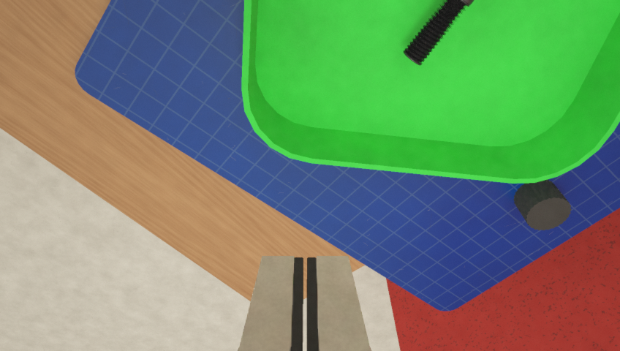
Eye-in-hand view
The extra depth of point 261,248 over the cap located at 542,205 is 2.7in.
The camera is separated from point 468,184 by 14.6in.
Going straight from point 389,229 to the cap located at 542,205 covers 5.2in.
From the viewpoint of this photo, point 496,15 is 11.3in away.
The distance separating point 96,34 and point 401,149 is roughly 9.2in.
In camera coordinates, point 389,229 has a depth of 15.8in.
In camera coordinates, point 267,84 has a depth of 12.3in.
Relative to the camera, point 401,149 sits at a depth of 12.7in.
